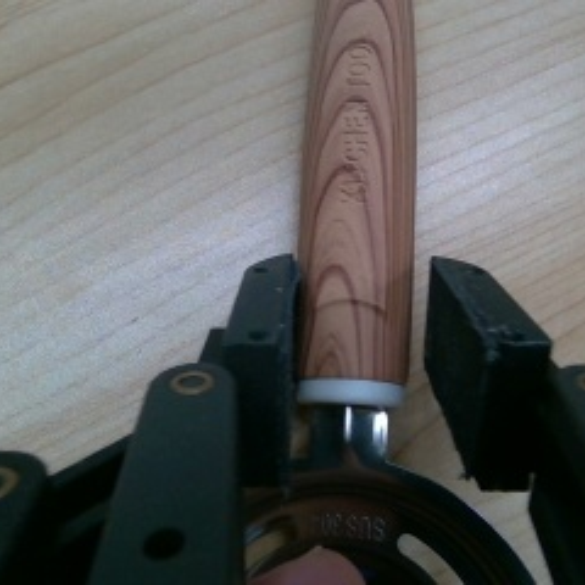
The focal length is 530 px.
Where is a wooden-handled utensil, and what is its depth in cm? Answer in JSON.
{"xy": [354, 184], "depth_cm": 9.4}
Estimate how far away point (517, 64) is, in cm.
13.3
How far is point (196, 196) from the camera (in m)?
0.12
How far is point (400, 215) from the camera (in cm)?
9.4
